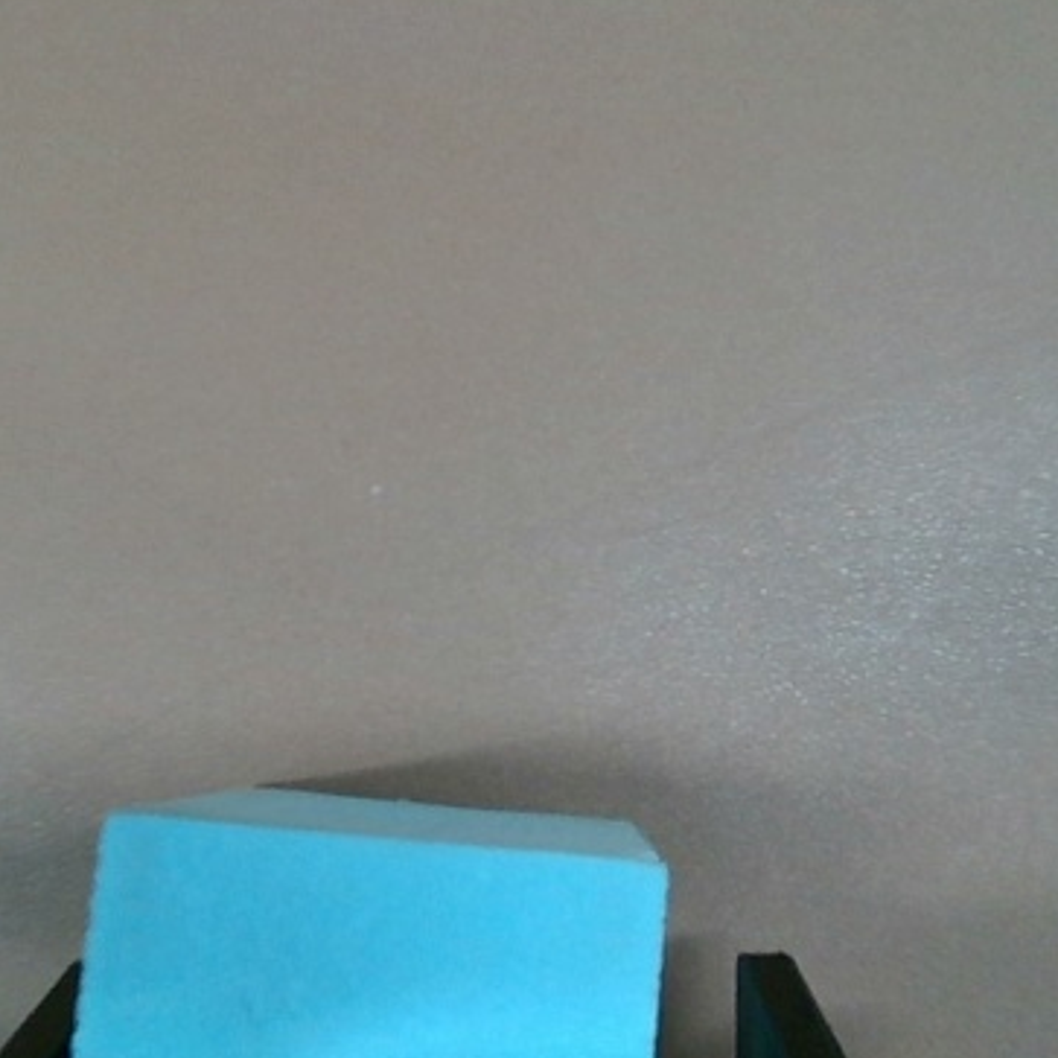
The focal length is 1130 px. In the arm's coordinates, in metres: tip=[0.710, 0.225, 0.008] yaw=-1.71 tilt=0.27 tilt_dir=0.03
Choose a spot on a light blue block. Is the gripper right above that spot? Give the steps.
Light blue block: pixel (371, 1018)
Where the gripper would land: (436, 980)
Error right in the image ≈ -0.001 m
Error up in the image ≈ 0.007 m, after correcting for the viewing angle (in raw pixels, the point is below the landing spot)
Image right, in the arm's axes = (cos(yaw), sin(yaw)) = (cos(-1.71), sin(-1.71)) = (-0.139, -0.990)
Image up, in the arm's axes = (-sin(yaw), cos(yaw)) = (0.990, -0.139)
Move = error right × image right + error up × image up = -0.001 × (-0.139, -0.990) + 0.007 × (0.990, -0.139) = (0.007, 0.000) m
New position = tip + move = (0.710, 0.225) + (0.007, 0.000) = (0.717, 0.225) m
Distance to move = √(0.007² + 0.000²) = 0.007 m
Lined up (within 0.02 m)? 0.007 < 0.02, so yes
